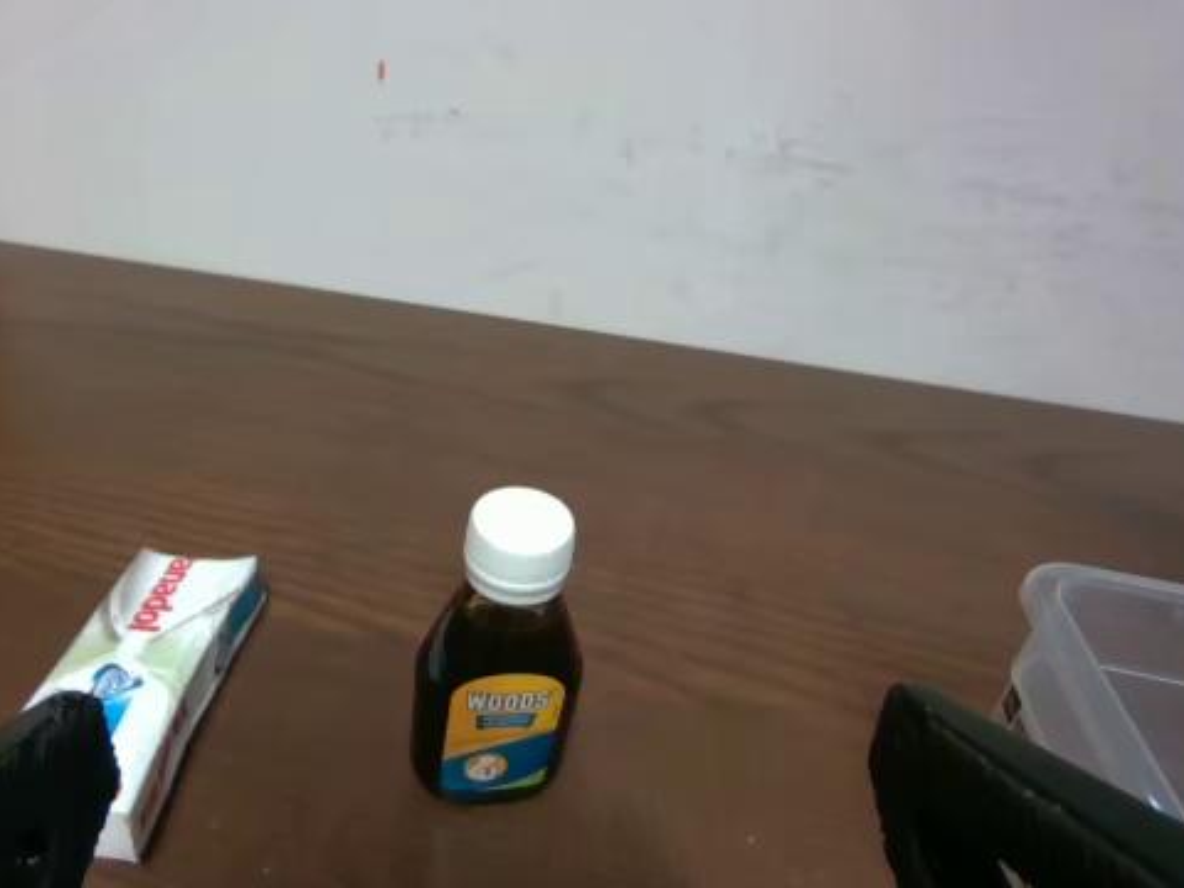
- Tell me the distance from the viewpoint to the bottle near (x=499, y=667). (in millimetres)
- 232 mm
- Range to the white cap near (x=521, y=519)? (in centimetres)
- 22.1 cm
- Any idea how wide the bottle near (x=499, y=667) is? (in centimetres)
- 4.7 cm
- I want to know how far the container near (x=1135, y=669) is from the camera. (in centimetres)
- 24.9 cm
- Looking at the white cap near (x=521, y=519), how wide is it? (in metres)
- 0.028 m
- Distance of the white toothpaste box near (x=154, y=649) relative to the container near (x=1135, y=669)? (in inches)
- 12.5 in
